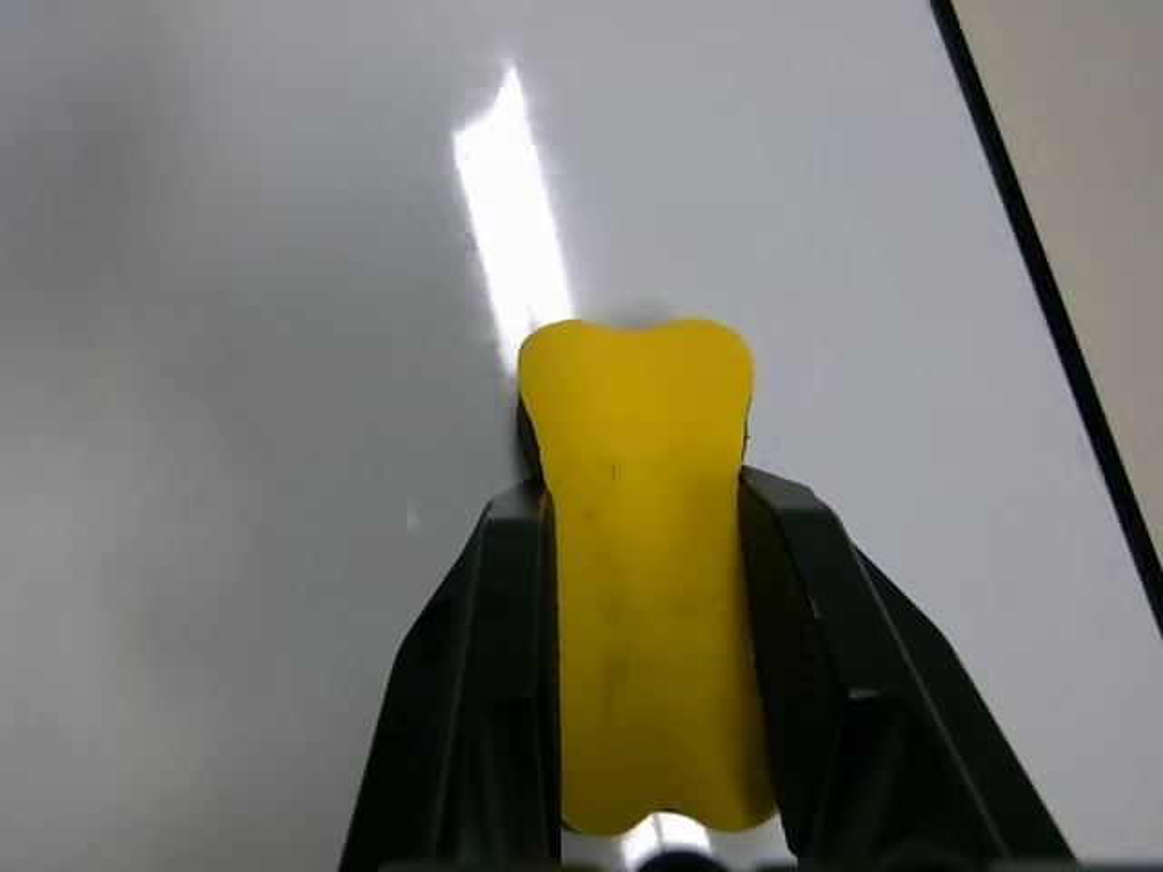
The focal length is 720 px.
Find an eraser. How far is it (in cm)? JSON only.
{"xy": [644, 547], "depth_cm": 8.9}
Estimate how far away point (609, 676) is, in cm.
8.4
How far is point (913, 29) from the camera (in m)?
0.137
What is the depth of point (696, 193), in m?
0.128
